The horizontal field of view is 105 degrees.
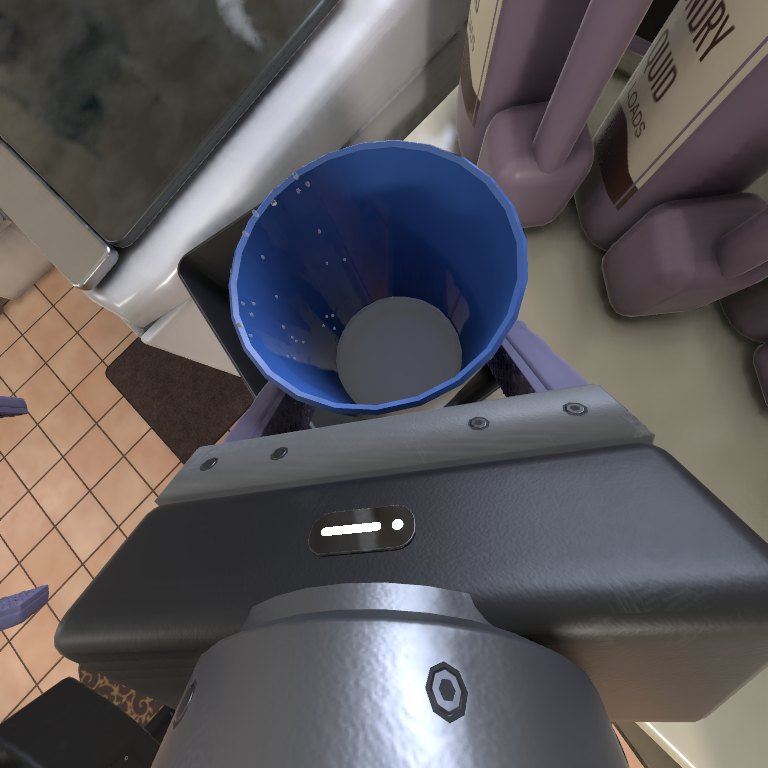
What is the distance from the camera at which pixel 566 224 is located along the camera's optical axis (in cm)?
35.3

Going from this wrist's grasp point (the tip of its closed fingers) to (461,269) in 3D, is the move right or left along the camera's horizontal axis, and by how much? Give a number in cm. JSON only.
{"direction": "right", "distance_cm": 3.0}

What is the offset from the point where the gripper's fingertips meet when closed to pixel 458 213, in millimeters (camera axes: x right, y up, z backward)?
(22, 40, 67)

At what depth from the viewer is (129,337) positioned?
1404 millimetres

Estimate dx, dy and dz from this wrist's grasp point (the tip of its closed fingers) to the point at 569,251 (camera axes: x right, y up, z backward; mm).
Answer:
(212, 129, -164)

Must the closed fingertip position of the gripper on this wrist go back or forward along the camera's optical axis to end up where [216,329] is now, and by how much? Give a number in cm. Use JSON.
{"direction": "forward", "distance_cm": 10.9}

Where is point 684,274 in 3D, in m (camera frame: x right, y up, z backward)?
(0.251, 0.092, -0.245)

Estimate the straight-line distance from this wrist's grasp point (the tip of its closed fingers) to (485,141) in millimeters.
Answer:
263

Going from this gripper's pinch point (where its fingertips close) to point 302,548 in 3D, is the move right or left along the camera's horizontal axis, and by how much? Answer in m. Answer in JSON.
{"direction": "left", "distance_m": 0.022}

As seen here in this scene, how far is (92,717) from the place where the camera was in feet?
1.148

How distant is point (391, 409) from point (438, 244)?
0.097 m

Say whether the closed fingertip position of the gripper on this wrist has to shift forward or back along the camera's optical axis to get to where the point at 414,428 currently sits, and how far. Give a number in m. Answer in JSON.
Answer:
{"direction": "back", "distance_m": 0.112}

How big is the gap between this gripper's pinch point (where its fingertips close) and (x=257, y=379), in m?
0.180

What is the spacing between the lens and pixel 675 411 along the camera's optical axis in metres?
0.308

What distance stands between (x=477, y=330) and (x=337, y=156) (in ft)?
0.305

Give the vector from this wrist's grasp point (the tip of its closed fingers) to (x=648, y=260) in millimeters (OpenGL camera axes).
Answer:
(231, 83, -81)

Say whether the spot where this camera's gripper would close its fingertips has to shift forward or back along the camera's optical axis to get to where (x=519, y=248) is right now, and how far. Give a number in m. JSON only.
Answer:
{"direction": "back", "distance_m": 0.094}

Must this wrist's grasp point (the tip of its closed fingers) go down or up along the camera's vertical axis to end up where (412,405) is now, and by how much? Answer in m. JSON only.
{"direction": "down", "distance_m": 0.035}

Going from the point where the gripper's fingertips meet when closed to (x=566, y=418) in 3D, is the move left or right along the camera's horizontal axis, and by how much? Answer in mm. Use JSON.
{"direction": "right", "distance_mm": 31}

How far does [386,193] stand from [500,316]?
0.074m
